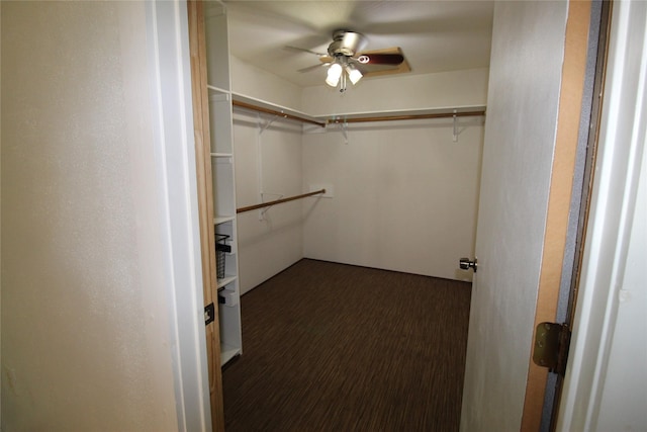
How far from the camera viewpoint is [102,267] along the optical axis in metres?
0.90

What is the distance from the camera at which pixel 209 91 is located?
190 centimetres

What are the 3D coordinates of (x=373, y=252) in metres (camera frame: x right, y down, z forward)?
(0.67, 0.49, 4.06)

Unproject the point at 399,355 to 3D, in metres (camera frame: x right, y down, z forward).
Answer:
(0.58, 1.05, 2.30)

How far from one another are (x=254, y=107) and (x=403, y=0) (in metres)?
1.63

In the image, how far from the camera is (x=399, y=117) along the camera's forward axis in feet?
11.6

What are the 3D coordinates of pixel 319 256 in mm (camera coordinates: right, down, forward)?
(-51, 586, 4410)

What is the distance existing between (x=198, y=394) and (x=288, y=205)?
321 centimetres

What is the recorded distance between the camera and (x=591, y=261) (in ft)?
1.56

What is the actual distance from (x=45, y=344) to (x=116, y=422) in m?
0.44

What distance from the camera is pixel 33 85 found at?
37.5 inches

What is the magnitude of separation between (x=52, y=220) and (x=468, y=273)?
3.69 m

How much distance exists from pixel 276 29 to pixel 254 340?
2404mm

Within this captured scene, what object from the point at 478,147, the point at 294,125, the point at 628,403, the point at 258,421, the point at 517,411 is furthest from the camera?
the point at 294,125

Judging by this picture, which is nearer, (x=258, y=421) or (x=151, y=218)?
(x=151, y=218)

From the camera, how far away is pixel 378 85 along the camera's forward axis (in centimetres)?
363

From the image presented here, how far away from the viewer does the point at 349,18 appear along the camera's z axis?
2029 mm

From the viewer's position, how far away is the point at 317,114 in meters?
4.00

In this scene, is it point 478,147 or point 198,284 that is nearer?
point 198,284

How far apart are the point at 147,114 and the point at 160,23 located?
195 millimetres

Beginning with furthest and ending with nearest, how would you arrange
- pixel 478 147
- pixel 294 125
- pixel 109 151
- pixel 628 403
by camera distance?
pixel 294 125 → pixel 478 147 → pixel 109 151 → pixel 628 403

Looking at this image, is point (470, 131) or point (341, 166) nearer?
point (470, 131)

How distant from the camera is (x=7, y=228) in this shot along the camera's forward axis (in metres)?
1.16
